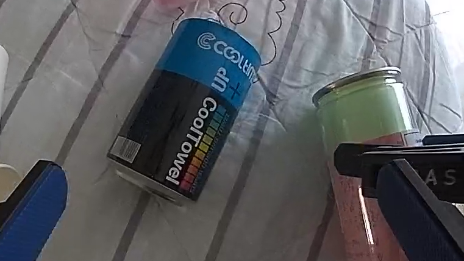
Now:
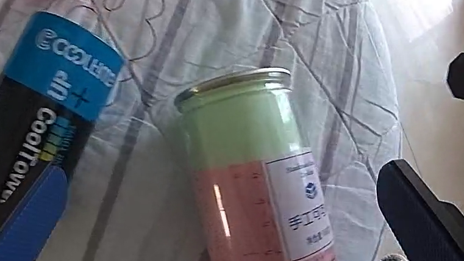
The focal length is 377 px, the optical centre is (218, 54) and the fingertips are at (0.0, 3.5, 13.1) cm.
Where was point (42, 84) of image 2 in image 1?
[206, 77]
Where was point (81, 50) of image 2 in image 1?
[236, 51]
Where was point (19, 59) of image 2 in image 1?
[176, 57]
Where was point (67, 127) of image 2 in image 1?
[224, 115]
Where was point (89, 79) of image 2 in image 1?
[242, 76]
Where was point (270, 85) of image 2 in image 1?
[389, 80]
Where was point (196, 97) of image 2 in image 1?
[334, 91]
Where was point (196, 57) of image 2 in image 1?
[310, 65]
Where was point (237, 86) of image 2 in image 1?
[365, 81]
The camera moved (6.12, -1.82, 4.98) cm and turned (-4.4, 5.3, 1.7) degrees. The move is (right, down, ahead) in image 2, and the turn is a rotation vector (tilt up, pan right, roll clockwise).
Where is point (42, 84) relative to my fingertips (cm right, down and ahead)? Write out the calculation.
Match in image 1: (206, 77)
Lens distortion: too large to triangulate
Depth ≈ 17.6 cm
Right of the camera ≈ -8.9 cm
Down from the camera ≈ 1.5 cm
From the fingertips = (right, down, depth) - fingertips = (-8.9, 1.5, 17.6) - (0.0, 3.5, 13.1) = (-8.9, -2.0, 4.5) cm
Is that point where the fingertips would close? no
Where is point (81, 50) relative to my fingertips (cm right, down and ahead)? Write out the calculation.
Match in image 1: (236, 51)
Lens distortion: small
Without the rotation = (236, 51) rotated by (4.4, -5.3, -1.7) degrees = (201, 22)
Disparity in x = 201 - 81 = 120 px
Pixels from centre = 201 - 218 = -17 px
Depth = (focal length * move right - pixels from centre * move ahead) / disparity = (377 * 6.12 - (-17) * 4.98) / 120 = (2307.24 - (-84.66)) / 120 = 2391.9 / 120 = 19.9 cm
Right of the camera ≈ -7.6 cm
Down from the camera ≈ -0.2 cm
From the fingertips = (right, down, depth) - fingertips = (-7.6, -0.2, 19.9) - (0.0, 3.5, 13.1) = (-7.6, -3.7, 6.8) cm
Is that point where the fingertips would close? no
